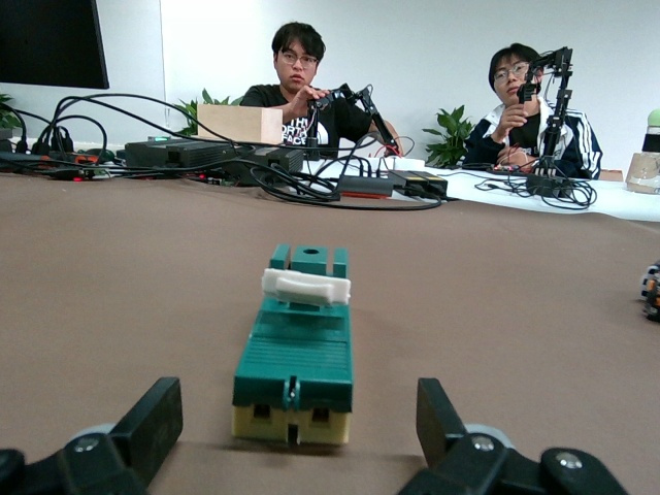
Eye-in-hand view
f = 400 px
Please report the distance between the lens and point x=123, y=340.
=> About 21.1cm.
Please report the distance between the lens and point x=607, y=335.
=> About 25.3cm.
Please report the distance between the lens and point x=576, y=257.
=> About 41.3cm.
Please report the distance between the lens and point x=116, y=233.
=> About 38.5cm.
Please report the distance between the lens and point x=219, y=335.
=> About 22.3cm.
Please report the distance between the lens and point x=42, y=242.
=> About 34.6cm.
